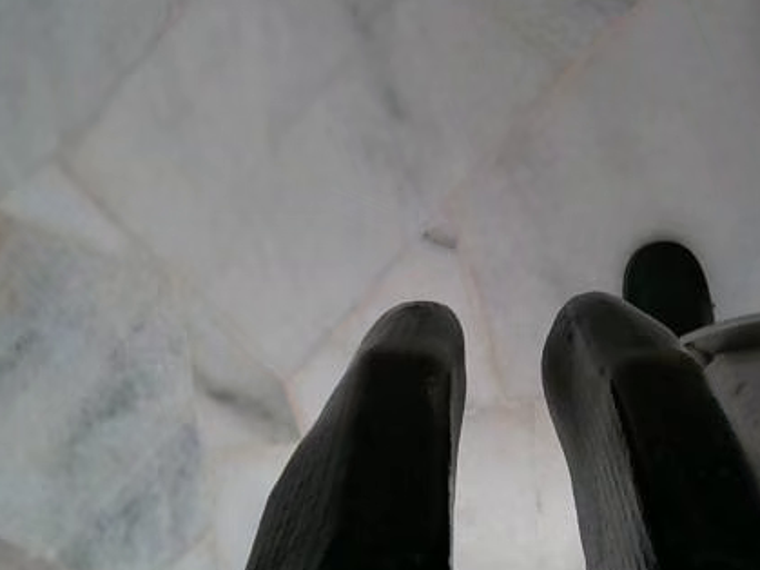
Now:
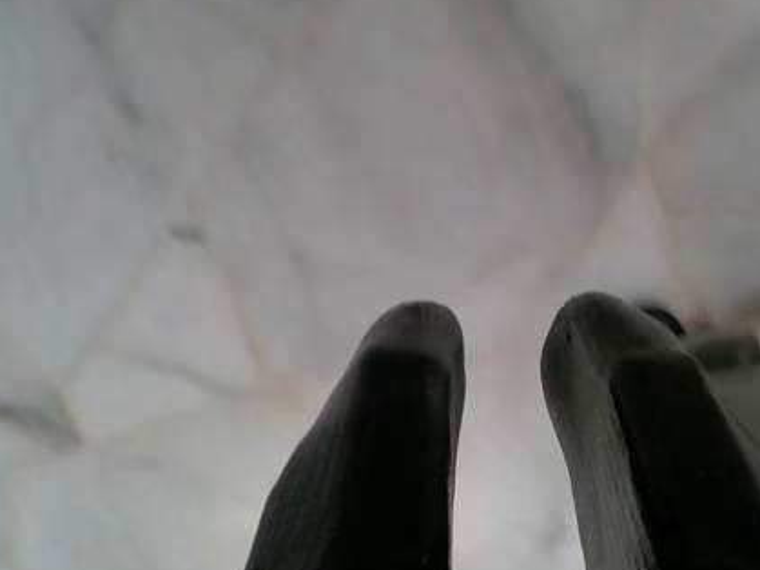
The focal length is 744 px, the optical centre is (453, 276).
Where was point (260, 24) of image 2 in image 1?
[547, 34]
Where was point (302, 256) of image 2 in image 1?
[561, 275]
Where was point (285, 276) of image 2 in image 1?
[541, 293]
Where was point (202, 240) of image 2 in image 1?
[454, 247]
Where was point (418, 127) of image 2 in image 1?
[702, 158]
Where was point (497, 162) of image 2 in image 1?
out of view
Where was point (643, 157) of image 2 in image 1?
out of view
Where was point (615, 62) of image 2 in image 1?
out of view
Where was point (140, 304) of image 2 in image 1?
[381, 304]
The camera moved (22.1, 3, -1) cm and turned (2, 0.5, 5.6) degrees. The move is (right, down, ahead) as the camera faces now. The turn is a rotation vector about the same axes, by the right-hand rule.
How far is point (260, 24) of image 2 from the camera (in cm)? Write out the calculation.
Match in image 1: (547, 34)
Lens distortion: small
Without the rotation = (547, 34) rotated by (-2, -0.5, -5.6) degrees = (517, 55)
Parallax in x = 517 - 260 = 257 px
Pixels from centre = 517 - 453 = 64 px
Depth = (focal length * move right - pixels from centre * move ahead) / parallax = (744 * 22.1 - 64 * (-1)) / 257 = (16442.4 - (-64)) / 257 = 16506.4 / 257 = 64.2 cm
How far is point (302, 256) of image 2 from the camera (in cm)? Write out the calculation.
Match in image 1: (561, 275)
Lens distortion: small
Without the rotation = (561, 275) rotated by (-2, -0.5, -5.6) degrees = (555, 291)
Parallax in x = 555 - 302 = 253 px
Pixels from centre = 555 - 453 = 102 px
Depth = (focal length * move right - pixels from centre * move ahead) / parallax = (744 * 22.1 - 102 * (-1)) / 253 = (16442.4 - (-102)) / 253 = 16544.4 / 253 = 65.4 cm
